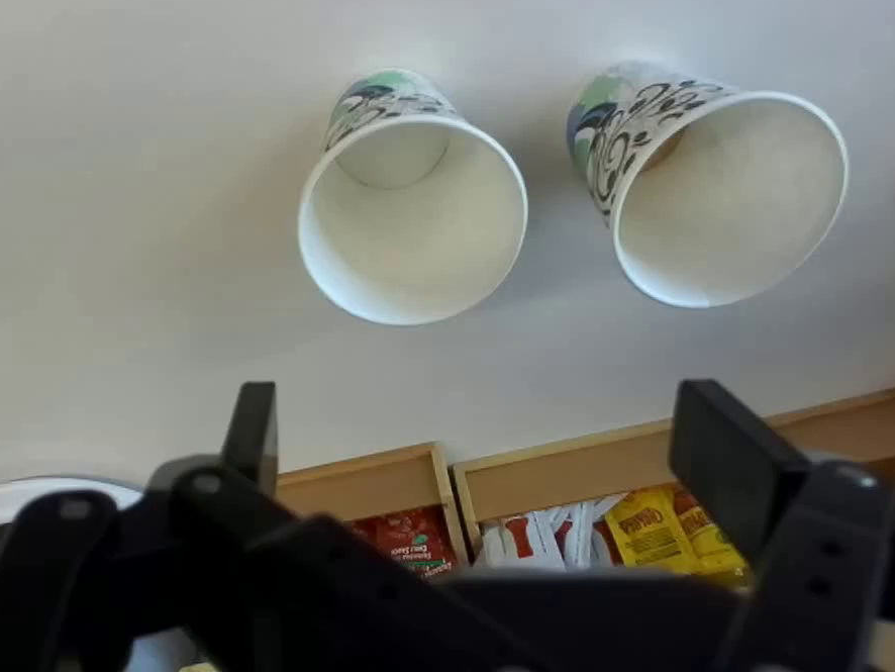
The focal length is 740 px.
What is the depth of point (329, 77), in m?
0.36
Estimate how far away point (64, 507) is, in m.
0.11
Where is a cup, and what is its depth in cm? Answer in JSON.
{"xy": [710, 160], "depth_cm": 34.8}
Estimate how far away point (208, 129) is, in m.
0.37
